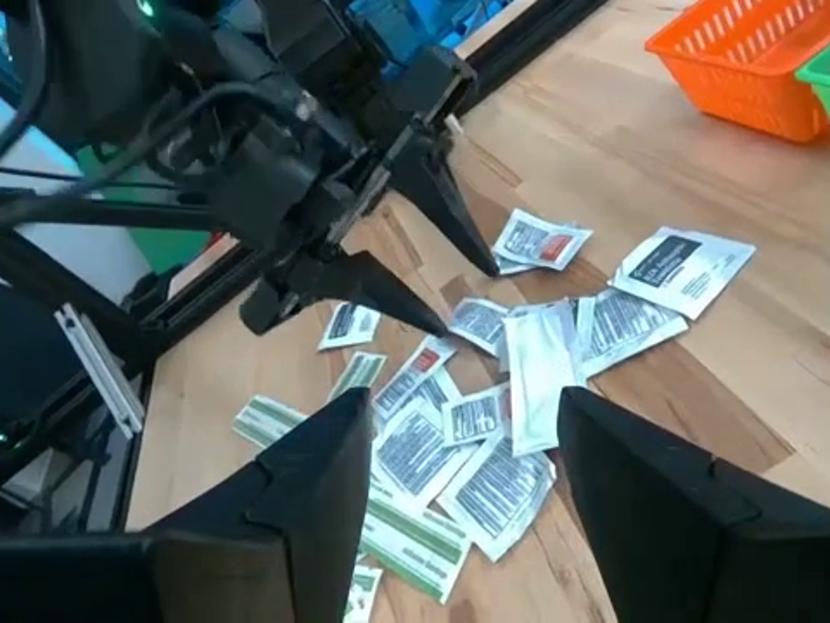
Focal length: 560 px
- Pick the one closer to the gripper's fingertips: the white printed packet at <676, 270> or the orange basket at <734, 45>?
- the white printed packet
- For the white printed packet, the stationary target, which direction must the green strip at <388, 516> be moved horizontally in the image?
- right
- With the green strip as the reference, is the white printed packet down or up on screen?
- up
